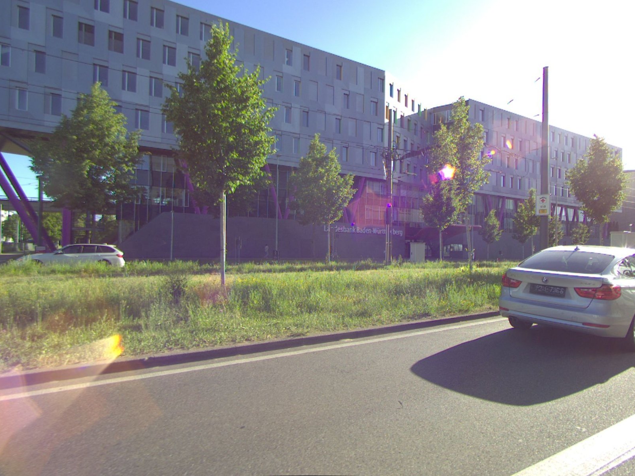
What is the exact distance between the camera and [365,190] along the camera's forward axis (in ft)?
198

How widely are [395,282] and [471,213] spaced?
69.9 meters

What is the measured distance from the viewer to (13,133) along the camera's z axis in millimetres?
39409

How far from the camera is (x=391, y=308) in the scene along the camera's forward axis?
25.8ft

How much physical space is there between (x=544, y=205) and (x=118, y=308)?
1762cm

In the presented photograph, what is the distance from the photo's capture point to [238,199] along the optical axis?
36.3m

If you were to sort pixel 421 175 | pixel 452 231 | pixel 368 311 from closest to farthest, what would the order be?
pixel 368 311
pixel 452 231
pixel 421 175

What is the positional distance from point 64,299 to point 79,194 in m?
26.2

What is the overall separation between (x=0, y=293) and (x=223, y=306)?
154 inches

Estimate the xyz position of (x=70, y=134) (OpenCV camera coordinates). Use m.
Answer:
(-17.71, -7.11, 27.84)

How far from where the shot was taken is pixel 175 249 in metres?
44.3

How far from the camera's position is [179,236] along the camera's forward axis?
4449 centimetres

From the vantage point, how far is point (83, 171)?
2751 centimetres

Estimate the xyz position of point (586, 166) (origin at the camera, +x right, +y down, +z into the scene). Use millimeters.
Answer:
(13578, -3483, 19951)

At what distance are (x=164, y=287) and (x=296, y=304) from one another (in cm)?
308

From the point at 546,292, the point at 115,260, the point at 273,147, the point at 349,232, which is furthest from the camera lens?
the point at 349,232

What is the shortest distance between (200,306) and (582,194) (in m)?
21.0

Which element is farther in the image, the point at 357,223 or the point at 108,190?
the point at 357,223

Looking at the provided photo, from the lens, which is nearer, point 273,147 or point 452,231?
point 273,147

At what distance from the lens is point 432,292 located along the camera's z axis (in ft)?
28.2

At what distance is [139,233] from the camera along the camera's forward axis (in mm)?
42297

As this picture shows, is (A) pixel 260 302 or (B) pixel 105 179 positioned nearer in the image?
(A) pixel 260 302

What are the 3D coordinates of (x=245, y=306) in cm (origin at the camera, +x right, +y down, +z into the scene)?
(-146, 131, 781)
